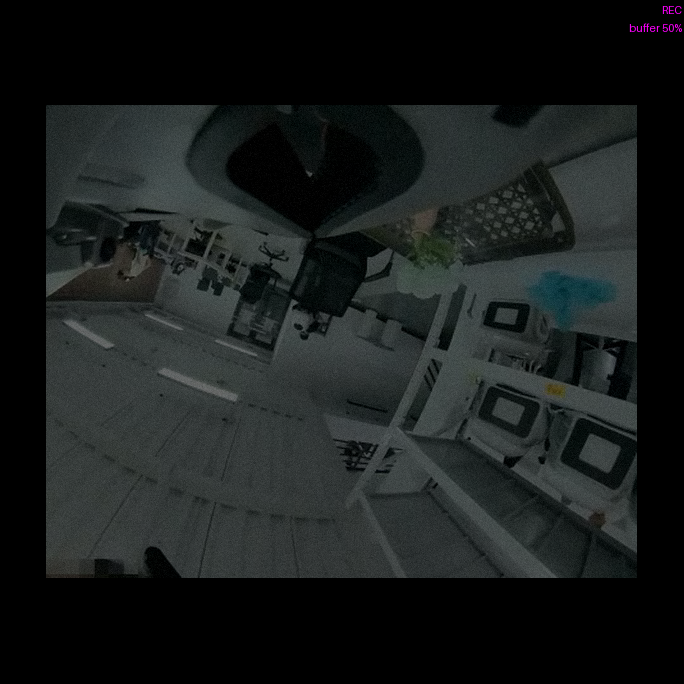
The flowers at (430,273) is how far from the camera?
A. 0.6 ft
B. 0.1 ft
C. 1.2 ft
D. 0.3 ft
C

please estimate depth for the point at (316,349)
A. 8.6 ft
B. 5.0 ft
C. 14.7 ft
C

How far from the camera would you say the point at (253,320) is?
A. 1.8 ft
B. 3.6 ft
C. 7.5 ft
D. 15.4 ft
D

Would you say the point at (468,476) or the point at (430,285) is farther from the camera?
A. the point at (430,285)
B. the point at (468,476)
B

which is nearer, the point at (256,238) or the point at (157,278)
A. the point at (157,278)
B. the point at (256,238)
B

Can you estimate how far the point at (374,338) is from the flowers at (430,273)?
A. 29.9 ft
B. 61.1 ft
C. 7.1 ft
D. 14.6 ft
D

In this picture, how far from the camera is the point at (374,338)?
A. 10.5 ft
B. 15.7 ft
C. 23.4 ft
B

